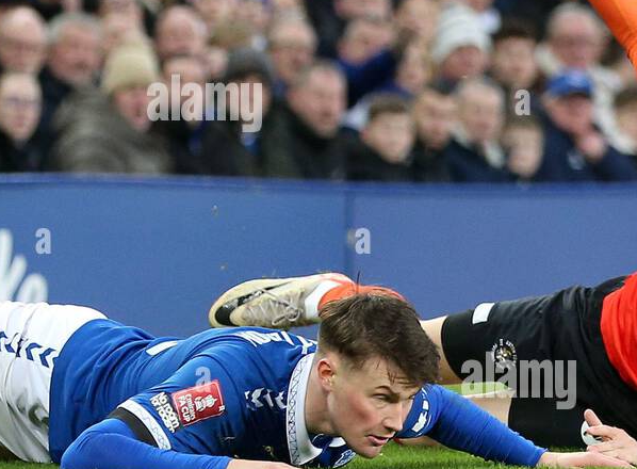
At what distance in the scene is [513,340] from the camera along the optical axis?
773cm

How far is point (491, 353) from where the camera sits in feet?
25.5

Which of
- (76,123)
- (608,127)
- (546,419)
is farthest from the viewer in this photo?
(608,127)

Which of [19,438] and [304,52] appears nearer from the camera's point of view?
[19,438]

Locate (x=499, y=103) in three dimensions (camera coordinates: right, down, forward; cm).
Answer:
(108, -79, 1218)

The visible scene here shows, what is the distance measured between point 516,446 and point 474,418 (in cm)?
17

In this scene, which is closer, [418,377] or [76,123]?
[418,377]

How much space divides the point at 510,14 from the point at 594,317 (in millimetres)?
7017

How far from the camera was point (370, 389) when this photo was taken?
6.04m

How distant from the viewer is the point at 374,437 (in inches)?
243

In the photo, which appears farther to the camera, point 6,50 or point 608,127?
point 608,127

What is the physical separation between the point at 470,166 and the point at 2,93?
9.42 feet

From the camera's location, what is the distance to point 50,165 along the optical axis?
1088cm

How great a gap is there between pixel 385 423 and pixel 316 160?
5694mm

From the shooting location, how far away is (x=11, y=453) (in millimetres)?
6987

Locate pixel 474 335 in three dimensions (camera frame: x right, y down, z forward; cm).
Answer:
(60, 38, 780)

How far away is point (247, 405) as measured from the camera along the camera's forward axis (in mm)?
6333

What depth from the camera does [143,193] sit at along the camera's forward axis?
10138 millimetres

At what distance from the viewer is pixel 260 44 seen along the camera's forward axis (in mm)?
12392

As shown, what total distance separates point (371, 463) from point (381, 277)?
11.8ft

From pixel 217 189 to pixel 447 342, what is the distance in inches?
109

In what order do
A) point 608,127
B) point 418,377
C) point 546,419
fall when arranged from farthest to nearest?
1. point 608,127
2. point 546,419
3. point 418,377

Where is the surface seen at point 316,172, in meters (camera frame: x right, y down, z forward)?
(-0.01, -0.36, 11.69)
